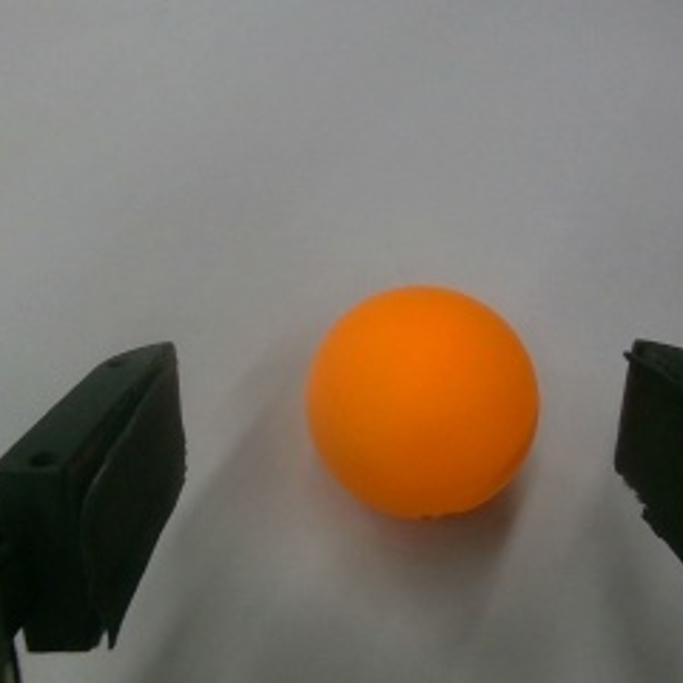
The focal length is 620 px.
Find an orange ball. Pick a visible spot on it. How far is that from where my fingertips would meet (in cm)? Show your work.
Where the fingertips would meet: at (395, 377), depth ≈ 11.2 cm
Orange ball: at (425, 388), depth ≈ 9.1 cm
Forward = object depth - fingertip depth = 9.1 - 11.2 = -2.1 cm
Right of the fingertips ≈ 0.2 cm
Down from the fingertips ≈ 0.0 cm
Distance = √(forward² + right² + down²) = √((-2.1)² + 0.2² + 0.0²) = 2.1 cm
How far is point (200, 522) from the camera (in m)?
0.113
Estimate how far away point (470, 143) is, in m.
0.184
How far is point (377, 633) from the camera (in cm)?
10.4
